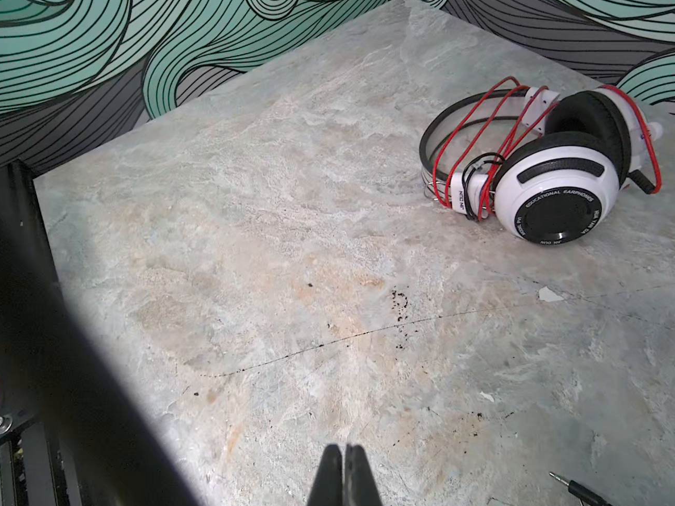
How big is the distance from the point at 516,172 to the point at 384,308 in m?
0.165

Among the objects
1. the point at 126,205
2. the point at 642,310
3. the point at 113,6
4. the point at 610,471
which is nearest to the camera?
the point at 610,471

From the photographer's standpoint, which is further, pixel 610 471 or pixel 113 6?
pixel 113 6

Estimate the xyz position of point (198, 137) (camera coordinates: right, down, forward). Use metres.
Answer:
(-0.205, -0.160, 0.527)

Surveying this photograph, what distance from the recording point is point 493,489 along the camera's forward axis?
0.252m

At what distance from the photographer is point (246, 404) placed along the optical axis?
1.007 feet

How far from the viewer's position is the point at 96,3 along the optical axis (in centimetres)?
49.5

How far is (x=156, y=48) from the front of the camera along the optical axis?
22.23 inches

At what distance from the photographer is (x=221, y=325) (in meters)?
0.353

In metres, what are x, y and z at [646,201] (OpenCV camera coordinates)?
(0.330, -0.051, 0.372)

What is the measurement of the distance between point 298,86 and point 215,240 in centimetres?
29.4

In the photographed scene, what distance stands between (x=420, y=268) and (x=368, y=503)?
0.303 meters

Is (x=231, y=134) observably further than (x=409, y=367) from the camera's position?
Yes

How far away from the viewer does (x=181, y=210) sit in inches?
17.66

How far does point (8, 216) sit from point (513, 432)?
25.18 inches

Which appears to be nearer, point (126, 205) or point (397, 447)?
point (397, 447)

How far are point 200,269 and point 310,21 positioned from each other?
1.723 ft

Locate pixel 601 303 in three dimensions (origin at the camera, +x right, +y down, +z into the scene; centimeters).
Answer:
(24.2, 4.4, 31.8)

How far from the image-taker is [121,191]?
48.2cm

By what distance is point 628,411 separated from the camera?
0.881 ft

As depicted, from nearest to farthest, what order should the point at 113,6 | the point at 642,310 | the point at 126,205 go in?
1. the point at 642,310
2. the point at 126,205
3. the point at 113,6

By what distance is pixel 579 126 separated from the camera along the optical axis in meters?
0.338

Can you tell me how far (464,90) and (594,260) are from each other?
293 millimetres
